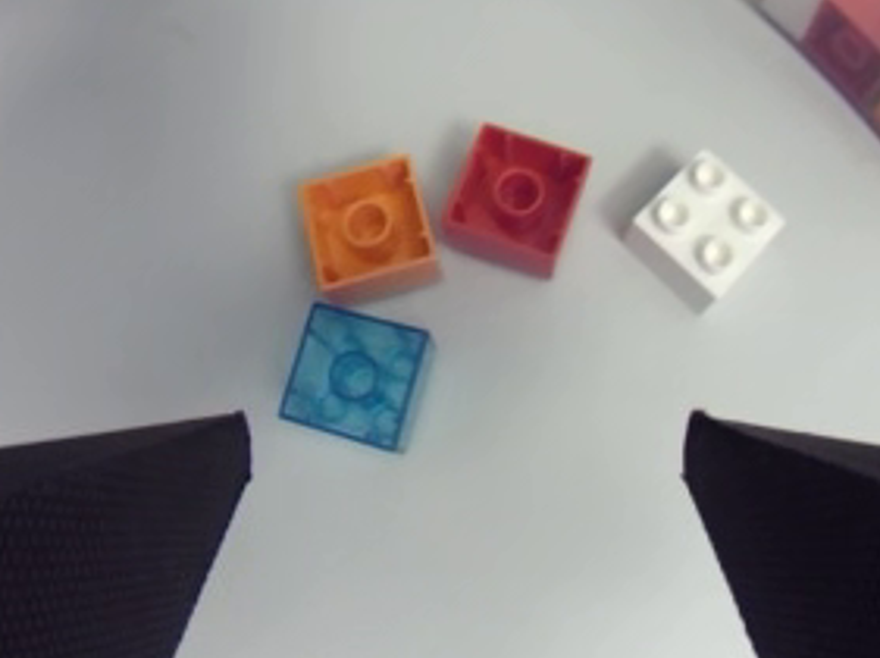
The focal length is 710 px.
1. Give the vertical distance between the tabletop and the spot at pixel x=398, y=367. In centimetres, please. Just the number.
2.0
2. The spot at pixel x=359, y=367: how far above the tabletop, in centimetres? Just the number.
2.0
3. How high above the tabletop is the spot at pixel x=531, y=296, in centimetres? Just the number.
0.0
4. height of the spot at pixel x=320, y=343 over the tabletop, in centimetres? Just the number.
2.1
